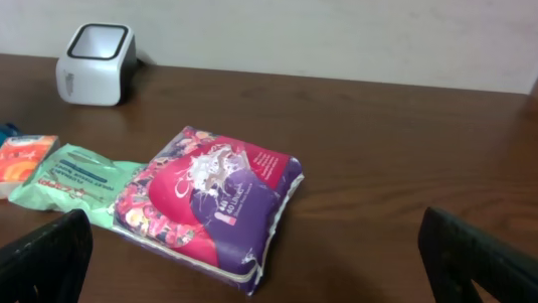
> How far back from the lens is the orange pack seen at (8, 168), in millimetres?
303 mm
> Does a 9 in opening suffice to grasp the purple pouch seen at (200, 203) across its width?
yes
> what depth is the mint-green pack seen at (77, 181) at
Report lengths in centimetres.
29.6 cm
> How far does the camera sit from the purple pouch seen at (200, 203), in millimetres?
246 mm
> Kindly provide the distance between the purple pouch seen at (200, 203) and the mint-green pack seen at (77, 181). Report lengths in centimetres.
13.0 cm
